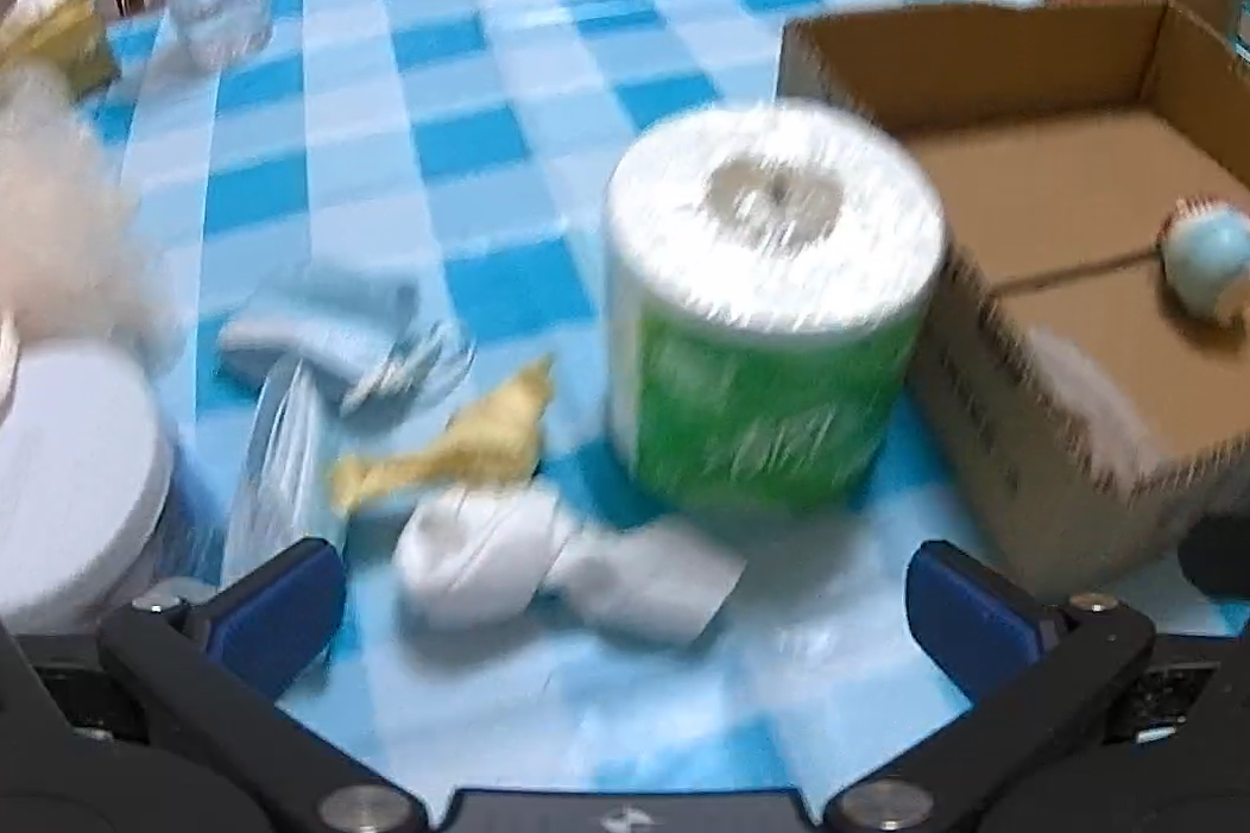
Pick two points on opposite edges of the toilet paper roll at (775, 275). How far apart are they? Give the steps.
Actual span ≈ 13.5 cm
Edge pixels: (775, 100), (775, 513)
Span in pixels = 513 - 100 = 413 px
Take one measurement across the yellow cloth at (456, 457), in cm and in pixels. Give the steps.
Actual span ≈ 7.5 cm
Edge pixels: (341, 515), (545, 414)
Span in pixels = sqrt((545 - 341)^2 + (515 - 414)^2) = 228 px
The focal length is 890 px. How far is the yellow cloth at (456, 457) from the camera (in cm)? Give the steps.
Depth = focal length * actual span / span in pixels = 890 * 7.5 / 228 = 29.3 cm
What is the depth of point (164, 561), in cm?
23.2
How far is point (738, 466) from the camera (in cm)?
26.7
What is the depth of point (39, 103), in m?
0.281
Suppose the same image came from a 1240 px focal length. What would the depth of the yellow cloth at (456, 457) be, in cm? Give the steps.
Depth = focal length * actual span / span in pixels = 1240 * 7.5 / 228 = 40.8 cm
